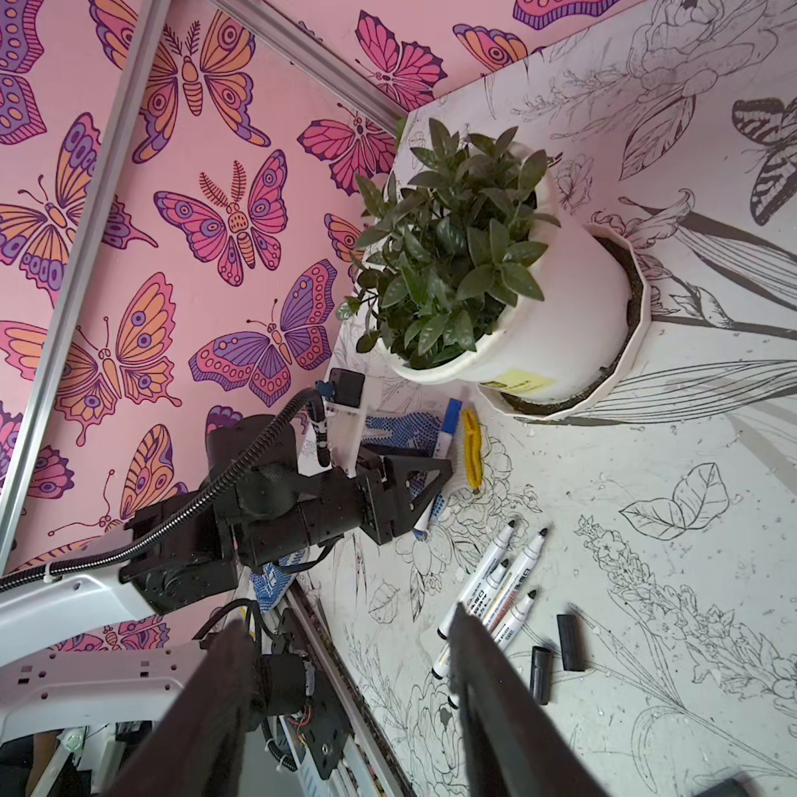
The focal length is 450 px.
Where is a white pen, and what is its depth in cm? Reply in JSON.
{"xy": [495, 549], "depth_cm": 39.5}
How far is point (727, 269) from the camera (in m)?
0.30
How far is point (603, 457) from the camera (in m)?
0.34
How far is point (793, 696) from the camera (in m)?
0.23
